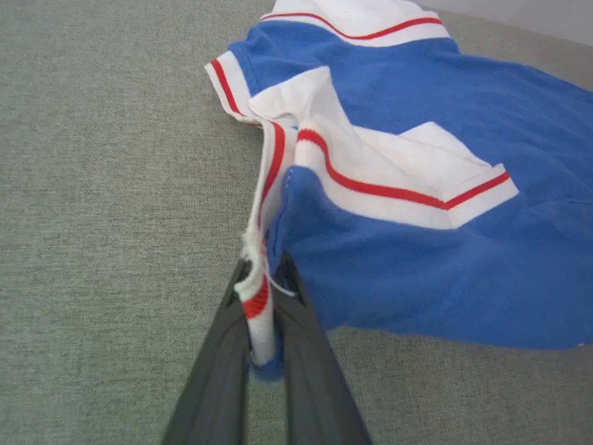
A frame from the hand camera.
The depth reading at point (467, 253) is 16.6 centimeters.
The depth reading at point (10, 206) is 13.5 centimeters.
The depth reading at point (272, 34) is 21.2 centimeters.
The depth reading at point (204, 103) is 18.5 centimeters.
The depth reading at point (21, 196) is 13.8 centimeters.
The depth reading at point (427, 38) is 24.2 centimeters.
